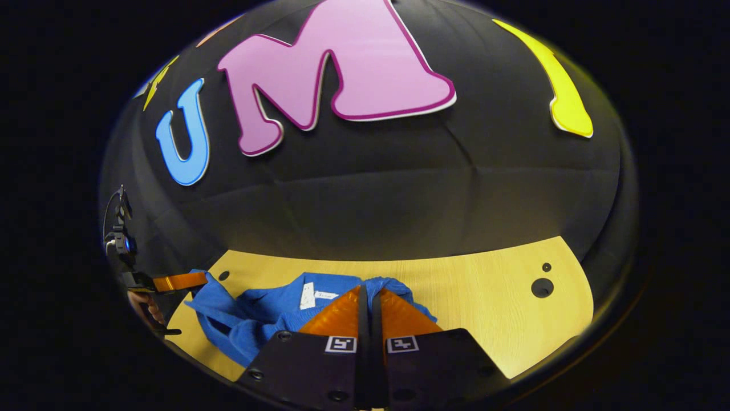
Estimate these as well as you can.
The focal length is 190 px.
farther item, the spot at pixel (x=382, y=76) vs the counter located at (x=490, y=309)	counter located at (x=490, y=309)
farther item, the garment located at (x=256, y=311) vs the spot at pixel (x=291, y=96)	garment located at (x=256, y=311)
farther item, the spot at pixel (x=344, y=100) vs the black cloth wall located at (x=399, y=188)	black cloth wall located at (x=399, y=188)
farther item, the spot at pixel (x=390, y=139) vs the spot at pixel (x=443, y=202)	spot at pixel (x=443, y=202)
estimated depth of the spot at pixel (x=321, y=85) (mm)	177
